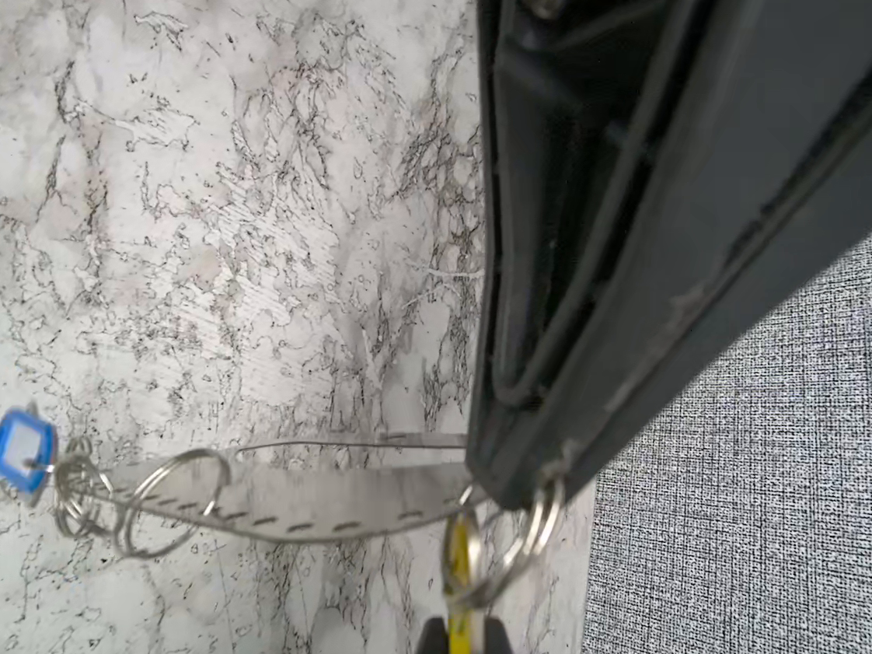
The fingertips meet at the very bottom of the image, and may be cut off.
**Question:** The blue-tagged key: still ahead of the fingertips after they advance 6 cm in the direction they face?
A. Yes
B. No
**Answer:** A.

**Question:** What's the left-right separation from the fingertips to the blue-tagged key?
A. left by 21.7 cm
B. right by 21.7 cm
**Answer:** A.

